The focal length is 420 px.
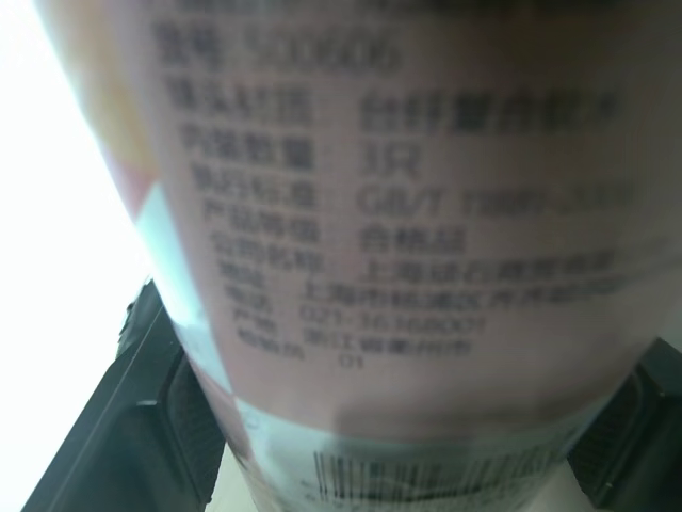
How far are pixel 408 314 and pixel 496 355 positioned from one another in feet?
0.041

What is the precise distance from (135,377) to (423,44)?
52 millimetres

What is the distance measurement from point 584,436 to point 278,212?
57 millimetres

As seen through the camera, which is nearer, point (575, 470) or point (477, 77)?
point (477, 77)

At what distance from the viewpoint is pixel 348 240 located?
0.133 ft

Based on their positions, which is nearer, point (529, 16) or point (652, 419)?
point (529, 16)

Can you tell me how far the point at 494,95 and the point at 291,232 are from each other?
0.071 feet

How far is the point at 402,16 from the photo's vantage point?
3.2 centimetres

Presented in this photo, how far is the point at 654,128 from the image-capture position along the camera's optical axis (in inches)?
1.42

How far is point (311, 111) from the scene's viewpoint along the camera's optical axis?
0.116 ft

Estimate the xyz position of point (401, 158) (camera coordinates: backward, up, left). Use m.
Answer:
(-0.036, 0.008, -0.005)

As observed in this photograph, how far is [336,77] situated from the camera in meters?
0.034

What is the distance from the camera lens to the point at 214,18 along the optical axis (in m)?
0.034

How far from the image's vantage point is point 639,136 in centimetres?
3.6

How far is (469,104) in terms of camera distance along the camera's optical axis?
34 millimetres

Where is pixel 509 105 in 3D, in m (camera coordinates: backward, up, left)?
(-0.034, 0.012, -0.014)

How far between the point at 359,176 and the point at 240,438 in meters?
0.040

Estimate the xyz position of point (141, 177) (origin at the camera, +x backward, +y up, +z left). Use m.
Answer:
(-0.046, 0.009, 0.022)

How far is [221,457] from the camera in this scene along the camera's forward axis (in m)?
0.068
